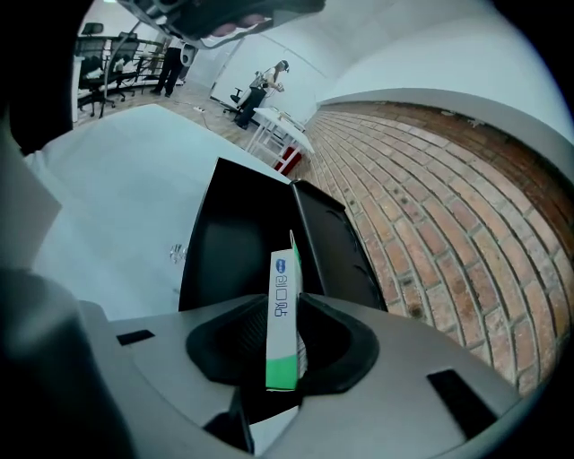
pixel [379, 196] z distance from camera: 18.7 in
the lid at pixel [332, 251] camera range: 6.2 in
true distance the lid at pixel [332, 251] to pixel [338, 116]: 73.3 in
